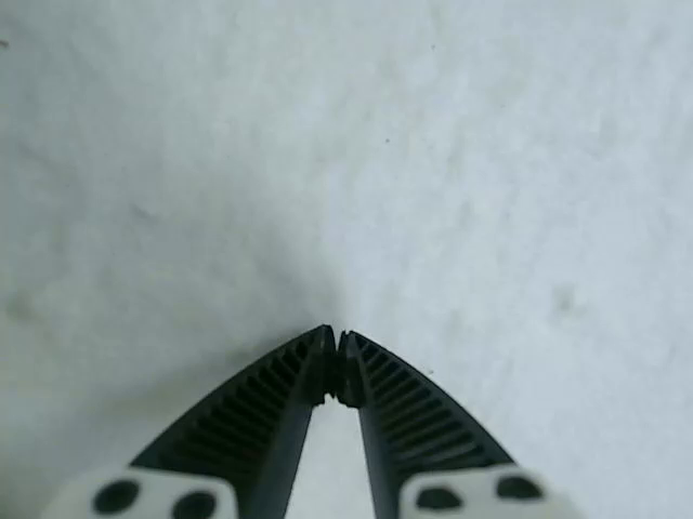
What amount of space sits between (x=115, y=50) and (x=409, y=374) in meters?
0.10

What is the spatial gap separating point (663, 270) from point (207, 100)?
0.466 feet

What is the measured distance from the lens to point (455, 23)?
0.13m

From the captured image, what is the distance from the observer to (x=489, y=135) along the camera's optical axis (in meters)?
0.14

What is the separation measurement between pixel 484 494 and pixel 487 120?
9.7cm

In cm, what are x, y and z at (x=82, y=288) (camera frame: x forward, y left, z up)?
(11.7, 6.6, -0.7)

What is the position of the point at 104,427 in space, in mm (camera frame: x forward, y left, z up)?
(121, 63, -41)

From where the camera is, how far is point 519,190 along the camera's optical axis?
13.8 cm

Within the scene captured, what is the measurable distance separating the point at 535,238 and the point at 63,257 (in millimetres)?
123

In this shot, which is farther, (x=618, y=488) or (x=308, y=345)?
(x=618, y=488)

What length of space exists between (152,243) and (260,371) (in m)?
0.04

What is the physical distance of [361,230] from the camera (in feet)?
0.42

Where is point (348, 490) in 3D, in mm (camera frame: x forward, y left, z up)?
(136, 3, -64)

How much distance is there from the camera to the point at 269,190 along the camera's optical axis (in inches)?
4.88

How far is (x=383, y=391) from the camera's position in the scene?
0.10 m

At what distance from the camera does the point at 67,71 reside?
0.369ft

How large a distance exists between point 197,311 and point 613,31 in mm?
139

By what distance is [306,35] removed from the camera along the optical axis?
12.3 cm

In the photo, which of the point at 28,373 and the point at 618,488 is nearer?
the point at 28,373

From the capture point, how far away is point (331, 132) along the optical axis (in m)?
0.13
